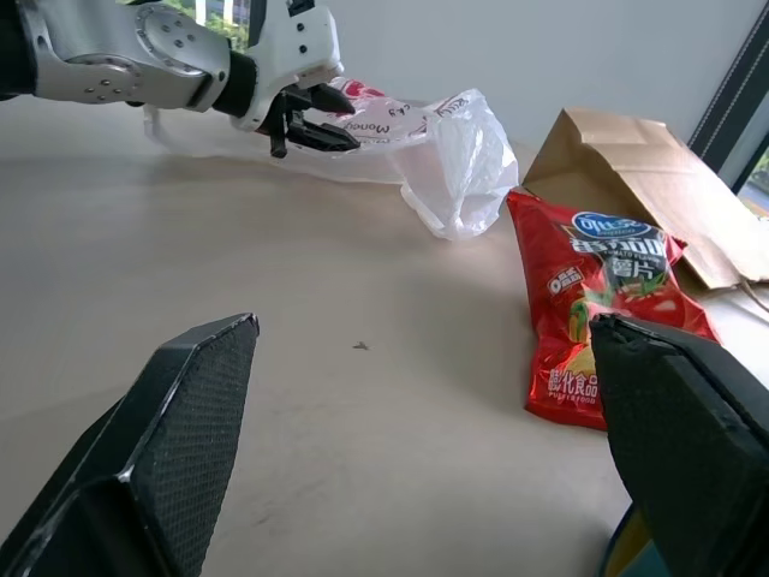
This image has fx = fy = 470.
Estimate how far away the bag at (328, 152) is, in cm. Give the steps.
Physical span ≈ 31.1 cm
Edge pixels: (149, 136), (516, 169)
Span in the image = √((516 - 149)² + (169 - 136)²) = 368 px
Depth = focal length × physical span / span in the image = 470 × 31.1 / 368 = 39.7 cm
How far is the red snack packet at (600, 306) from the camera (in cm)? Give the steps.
Physical span ≈ 9.4 cm
Edge pixels: (531, 313), (689, 299)
Span in the image = √((689 - 531)² + (313 - 299)²) = 159 px
Depth = focal length × physical span / span in the image = 470 × 9.4 / 159 = 27.8 cm
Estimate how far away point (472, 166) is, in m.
0.368
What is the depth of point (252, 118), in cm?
36.3
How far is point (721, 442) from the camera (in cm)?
6.2
